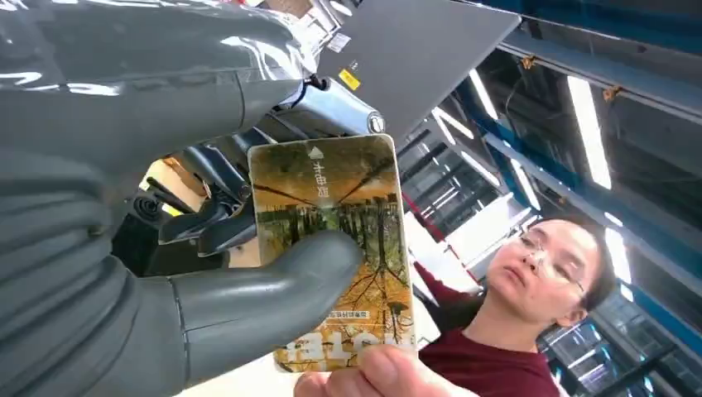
> For this image, determine the depth of the point at (x=153, y=213).
50 centimeters
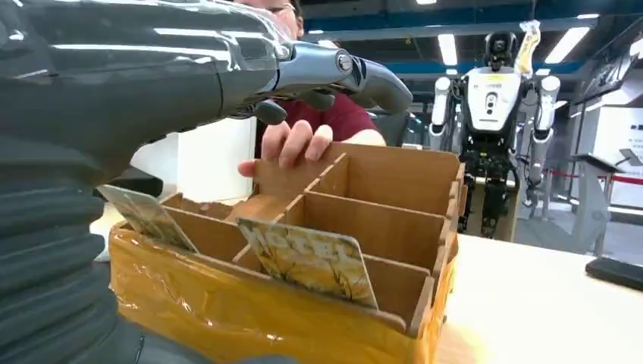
> For this image, determine the depth of the point at (x=245, y=127).
71 centimeters
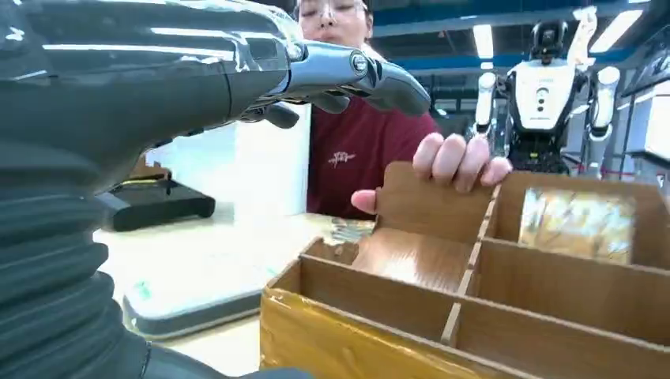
> For this image, determine the depth of the point at (x=547, y=116).
191 centimeters
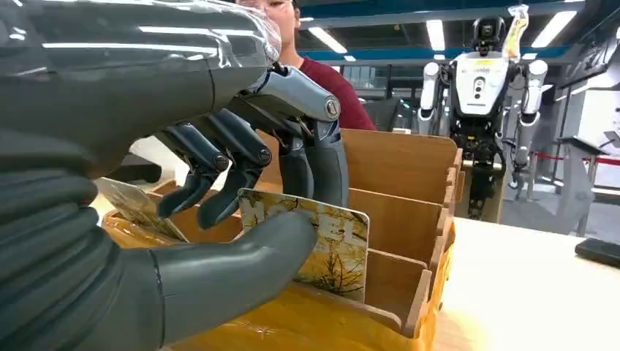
> For this image, determine the depth of the point at (x=141, y=170).
65 centimeters
